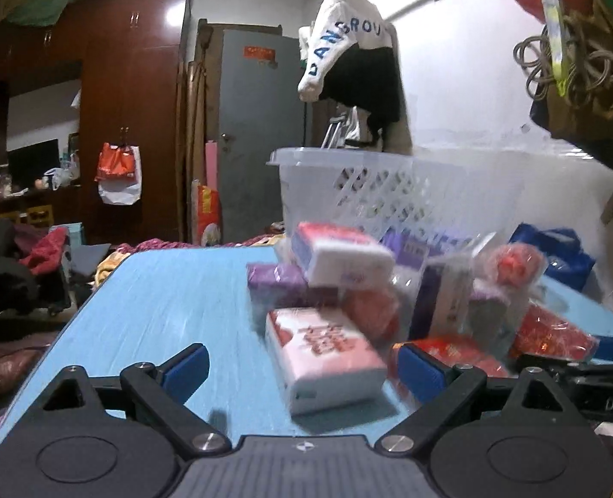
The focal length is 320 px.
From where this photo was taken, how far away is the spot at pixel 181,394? 10.5 centimeters
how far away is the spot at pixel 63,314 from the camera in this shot 68.2 centimeters
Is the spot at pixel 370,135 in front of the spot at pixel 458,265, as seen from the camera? no
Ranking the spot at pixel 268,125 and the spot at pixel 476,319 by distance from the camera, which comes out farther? the spot at pixel 268,125
